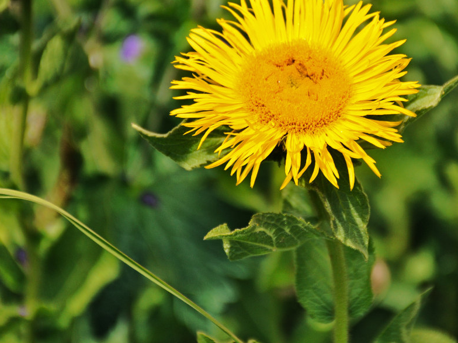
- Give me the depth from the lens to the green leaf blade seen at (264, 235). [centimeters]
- around 25.6 centimeters
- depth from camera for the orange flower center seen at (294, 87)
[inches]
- around 10.7 inches
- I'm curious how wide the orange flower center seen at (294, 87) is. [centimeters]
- around 3.4 centimeters
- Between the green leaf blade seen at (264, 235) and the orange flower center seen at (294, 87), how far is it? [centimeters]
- around 4.7 centimeters
